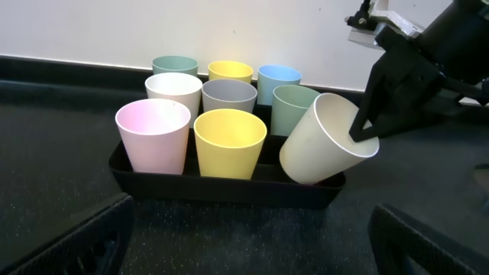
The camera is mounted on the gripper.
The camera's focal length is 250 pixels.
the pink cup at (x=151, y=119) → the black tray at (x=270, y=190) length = 155 mm
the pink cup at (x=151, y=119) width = 64 mm
